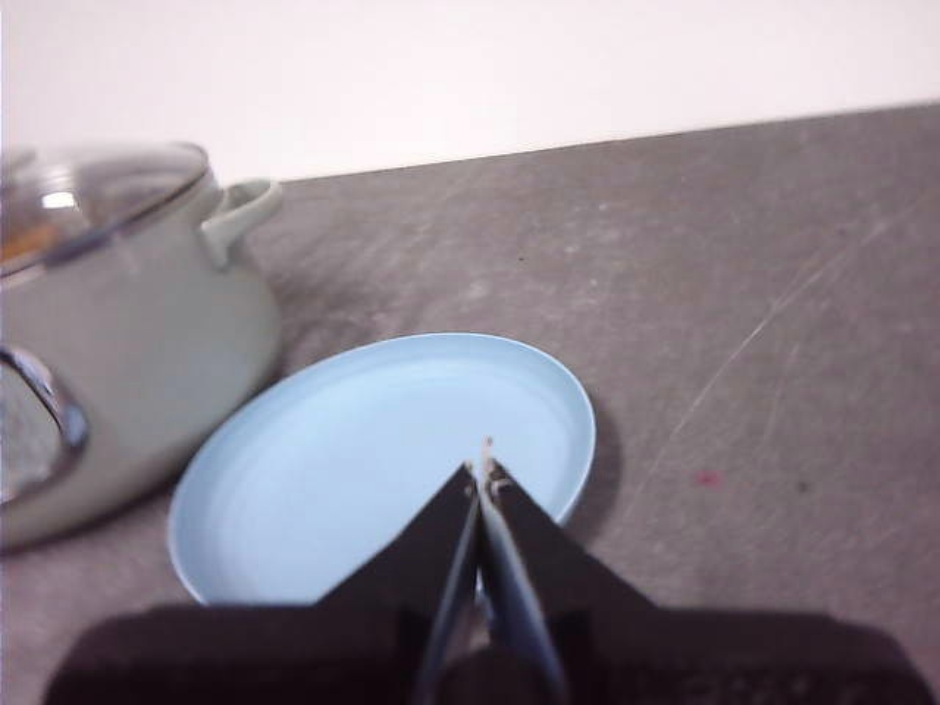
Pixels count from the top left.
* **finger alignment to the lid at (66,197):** 27.2 cm left, 0.8 cm up
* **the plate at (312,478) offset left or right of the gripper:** 8.5 cm left
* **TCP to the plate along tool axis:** 17.2 cm
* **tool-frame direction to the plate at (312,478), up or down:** down
